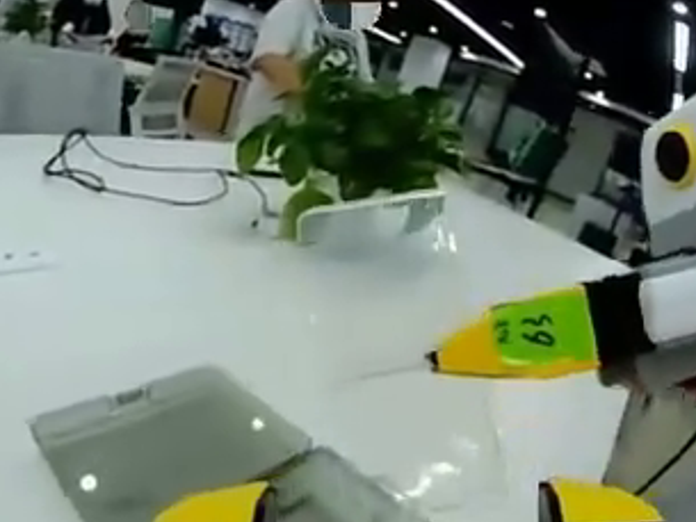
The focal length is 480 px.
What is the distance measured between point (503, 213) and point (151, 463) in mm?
1580

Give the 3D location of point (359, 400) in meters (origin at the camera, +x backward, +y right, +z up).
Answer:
(-0.441, 0.009, -0.131)

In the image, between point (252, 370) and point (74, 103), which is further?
point (74, 103)

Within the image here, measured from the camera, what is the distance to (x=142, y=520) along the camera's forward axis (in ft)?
0.729

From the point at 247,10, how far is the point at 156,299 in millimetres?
5635

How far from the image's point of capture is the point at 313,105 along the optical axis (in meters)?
0.709

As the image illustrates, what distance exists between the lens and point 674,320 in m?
0.119

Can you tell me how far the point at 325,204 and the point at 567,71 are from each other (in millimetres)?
1723

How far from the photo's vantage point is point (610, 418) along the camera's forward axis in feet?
1.731

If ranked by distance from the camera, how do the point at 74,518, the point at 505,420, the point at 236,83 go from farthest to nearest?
the point at 236,83
the point at 505,420
the point at 74,518

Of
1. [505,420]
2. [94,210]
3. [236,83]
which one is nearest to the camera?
[505,420]

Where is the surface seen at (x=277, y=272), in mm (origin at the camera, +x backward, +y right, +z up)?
(-649, -96, -15)

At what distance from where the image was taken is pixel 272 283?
24.12 inches

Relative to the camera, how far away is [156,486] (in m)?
0.251

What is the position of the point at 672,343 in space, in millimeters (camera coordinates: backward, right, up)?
(-121, 98, -25)

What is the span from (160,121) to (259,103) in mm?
1600

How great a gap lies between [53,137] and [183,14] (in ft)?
10.081

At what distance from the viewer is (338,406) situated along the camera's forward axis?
423 millimetres

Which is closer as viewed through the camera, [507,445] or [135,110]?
[507,445]

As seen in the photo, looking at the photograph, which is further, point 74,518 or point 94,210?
point 94,210

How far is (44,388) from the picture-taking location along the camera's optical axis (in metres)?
0.316

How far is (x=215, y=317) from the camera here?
0.496 metres

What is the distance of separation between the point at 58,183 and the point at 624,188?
5302 mm
